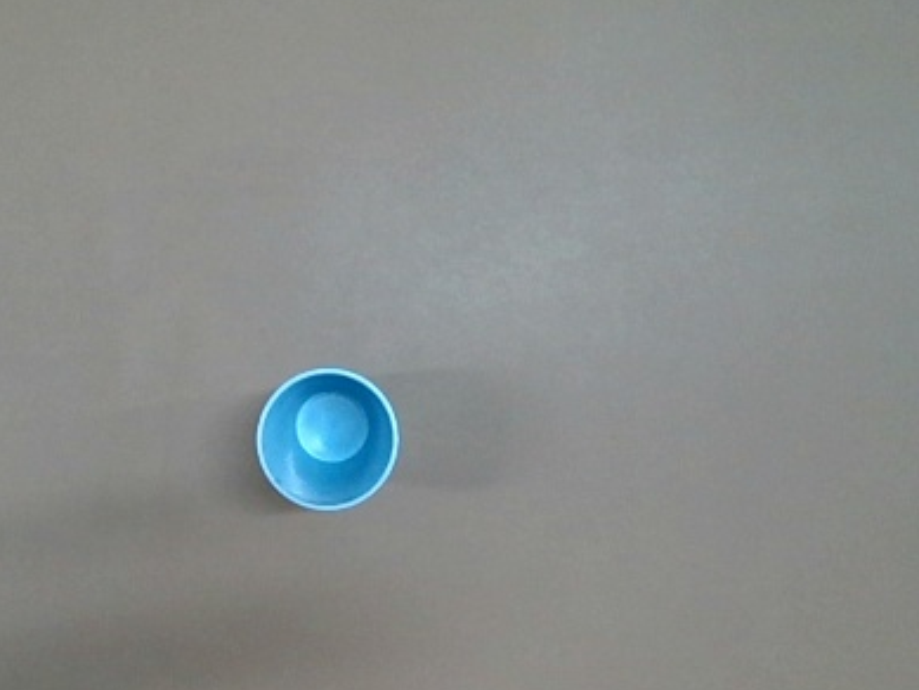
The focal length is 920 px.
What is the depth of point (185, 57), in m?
0.574
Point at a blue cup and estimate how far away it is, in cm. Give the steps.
Position in the image: (331, 440)
Endpoints: (328, 369), (328, 509)
Size in pixels = 509 - 369 = 140 px
Physical size: about 8.7 cm
Distance = focal length * physical size / size in pixels = 920 * 8.7 / 140 = 57.2 cm
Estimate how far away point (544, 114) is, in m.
0.577
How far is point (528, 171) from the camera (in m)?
0.583
